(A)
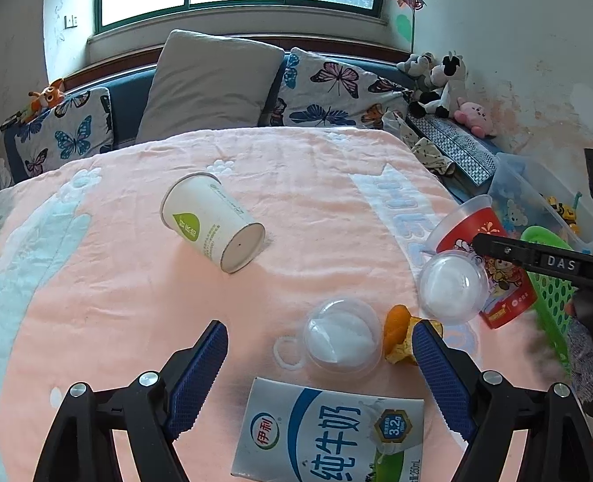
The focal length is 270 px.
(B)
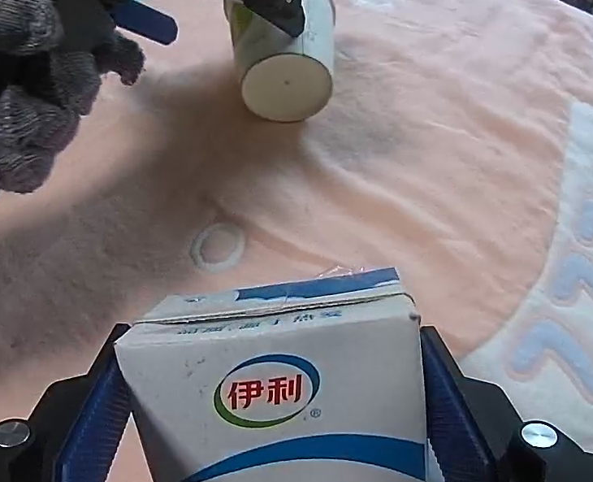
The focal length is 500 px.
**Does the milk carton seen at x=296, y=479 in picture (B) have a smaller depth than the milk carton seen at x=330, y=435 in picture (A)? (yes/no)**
Yes

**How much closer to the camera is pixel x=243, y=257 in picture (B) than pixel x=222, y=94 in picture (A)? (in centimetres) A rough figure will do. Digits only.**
67

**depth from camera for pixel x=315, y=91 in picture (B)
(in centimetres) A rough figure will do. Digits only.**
27

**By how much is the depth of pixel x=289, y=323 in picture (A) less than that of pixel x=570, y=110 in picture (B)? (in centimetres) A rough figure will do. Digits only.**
9

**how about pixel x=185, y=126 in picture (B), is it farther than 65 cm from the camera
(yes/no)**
No

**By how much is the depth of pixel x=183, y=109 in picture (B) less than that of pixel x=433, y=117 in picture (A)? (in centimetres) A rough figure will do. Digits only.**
76

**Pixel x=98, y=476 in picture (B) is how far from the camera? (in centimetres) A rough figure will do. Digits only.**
8

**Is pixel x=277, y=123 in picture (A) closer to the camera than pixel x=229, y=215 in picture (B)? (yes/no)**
No

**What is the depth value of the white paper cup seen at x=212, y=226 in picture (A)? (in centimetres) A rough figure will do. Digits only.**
22

